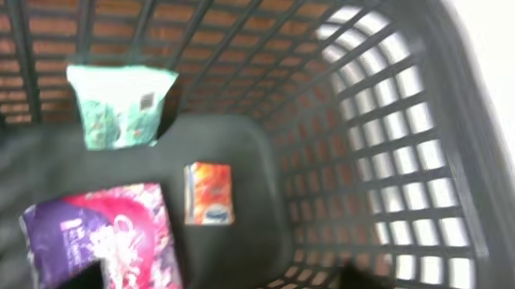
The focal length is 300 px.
For a straight-on approach to the green packet near [122, 105], shift the end effector 8.4 cm left and 0.6 cm up.
I need to move sideways to line up with the small orange packet near [206, 193], and the move is 1.6 cm left.
Looking through the camera, the purple-and-pink packet near [107, 250] is about 26.3 cm away.
Depth-wise, along the approach, the green packet near [122, 105] lies in front of the fingers by 18.5 cm.
Measured along the approach axis, the fingertips are short of the small orange packet near [206, 193] by 23.5 cm.
The off-center distance of the purple-and-pink packet near [107, 250] from the gripper centerline is 9.8 cm left.
